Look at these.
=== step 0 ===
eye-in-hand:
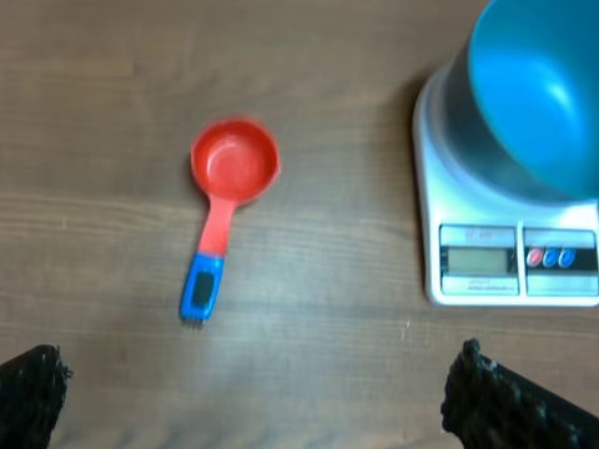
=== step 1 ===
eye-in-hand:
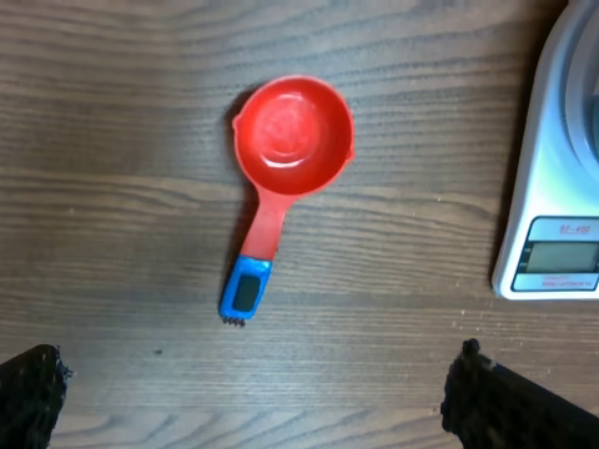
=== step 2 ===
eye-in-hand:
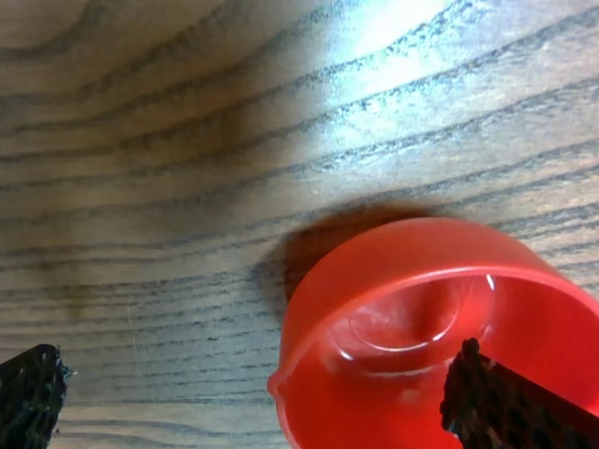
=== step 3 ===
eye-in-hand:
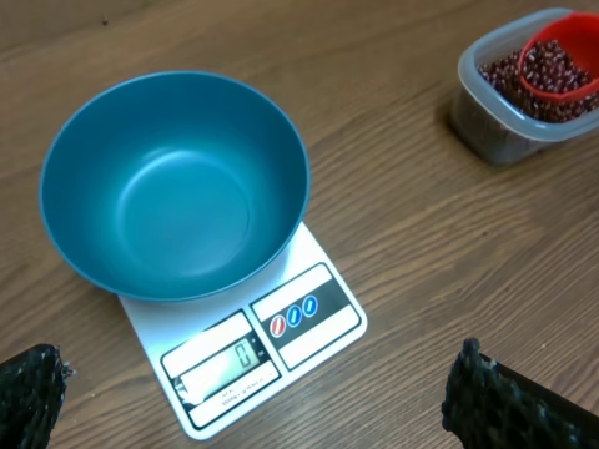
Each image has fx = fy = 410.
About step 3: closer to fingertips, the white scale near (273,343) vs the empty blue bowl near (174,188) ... the white scale
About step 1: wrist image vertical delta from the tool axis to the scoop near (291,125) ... 2.1 cm up
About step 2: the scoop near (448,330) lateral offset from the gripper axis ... 5.0 cm right
